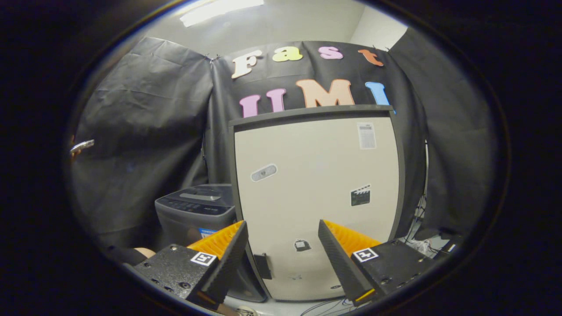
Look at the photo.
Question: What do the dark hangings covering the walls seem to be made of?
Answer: Black fabric

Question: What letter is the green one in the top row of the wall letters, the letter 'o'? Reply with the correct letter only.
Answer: a

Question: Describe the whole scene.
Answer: A fisheye view shows a two-fingered gripper facing a pale panel with a dark frame and a few small stickers on it. Colorful letters are attached to the dark backdrop above the panel, and a dark boxy appliance stands to its left. Dark sheets cover the surrounding walls.

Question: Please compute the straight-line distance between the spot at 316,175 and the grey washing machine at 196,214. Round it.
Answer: 12 inches

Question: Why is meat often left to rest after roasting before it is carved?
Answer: Resting helps the meat hold on to its juices when it is cut.

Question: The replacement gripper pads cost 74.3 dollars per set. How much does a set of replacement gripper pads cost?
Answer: 74.3 dollars

